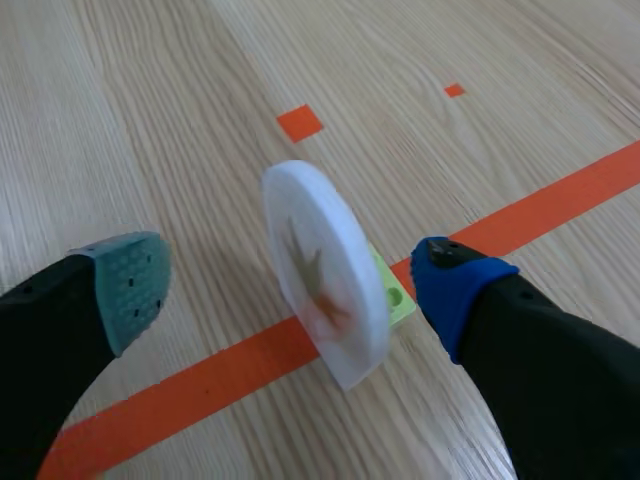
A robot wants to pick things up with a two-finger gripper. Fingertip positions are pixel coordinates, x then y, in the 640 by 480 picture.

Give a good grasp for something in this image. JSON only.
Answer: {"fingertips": [[277, 292], [372, 237]]}

